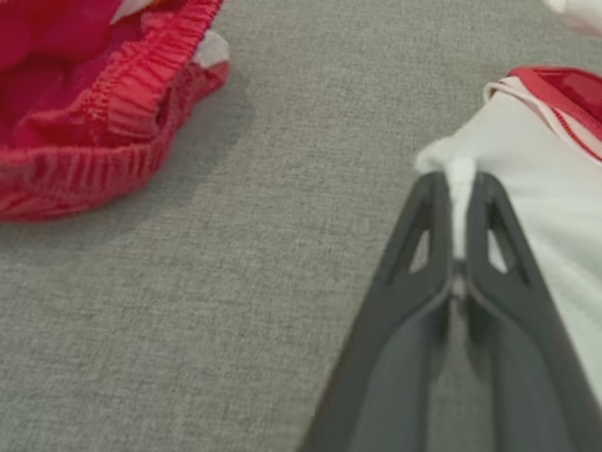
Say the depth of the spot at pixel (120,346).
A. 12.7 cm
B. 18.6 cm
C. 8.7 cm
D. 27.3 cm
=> B
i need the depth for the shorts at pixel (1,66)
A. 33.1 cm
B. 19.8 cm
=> B
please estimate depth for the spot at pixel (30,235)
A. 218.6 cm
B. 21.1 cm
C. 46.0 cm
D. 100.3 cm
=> B
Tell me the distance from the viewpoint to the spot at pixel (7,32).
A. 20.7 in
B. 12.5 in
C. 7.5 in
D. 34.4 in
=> C
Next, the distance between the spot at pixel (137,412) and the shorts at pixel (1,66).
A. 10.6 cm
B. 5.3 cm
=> A
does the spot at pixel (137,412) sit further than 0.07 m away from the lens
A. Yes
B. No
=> A
